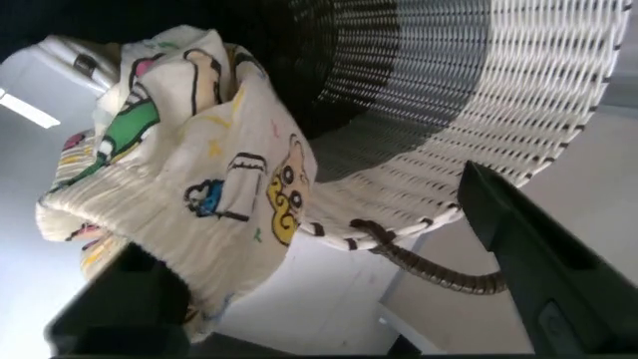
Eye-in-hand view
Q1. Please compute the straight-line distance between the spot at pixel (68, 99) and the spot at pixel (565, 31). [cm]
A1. 65.6cm.

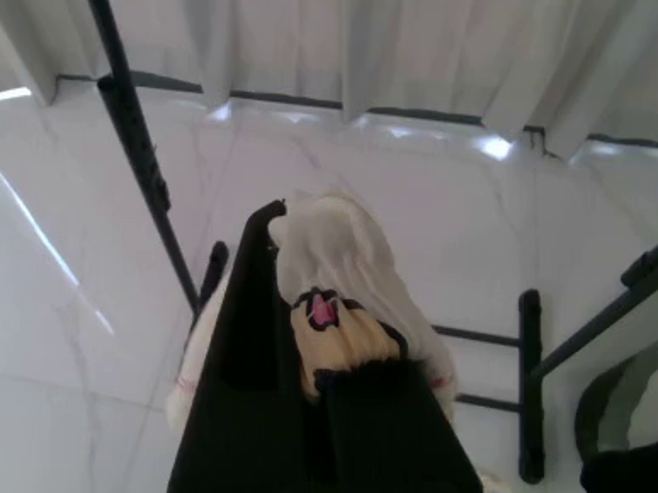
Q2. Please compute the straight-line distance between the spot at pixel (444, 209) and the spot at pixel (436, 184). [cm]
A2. 7.9cm.

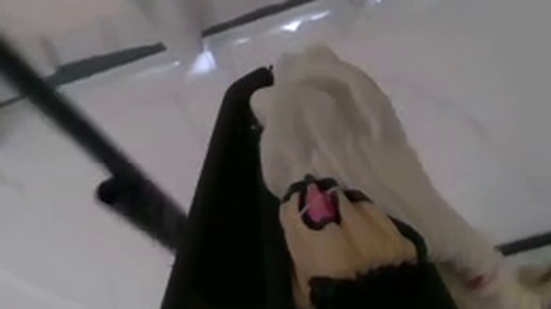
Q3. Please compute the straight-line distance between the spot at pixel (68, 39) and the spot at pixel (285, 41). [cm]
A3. 47.7cm.

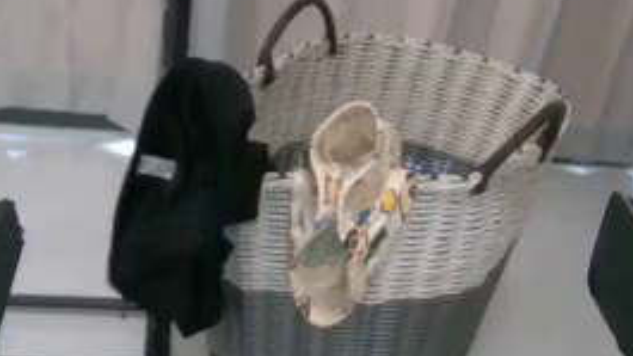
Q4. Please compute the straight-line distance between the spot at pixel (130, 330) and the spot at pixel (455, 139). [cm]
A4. 54.1cm.

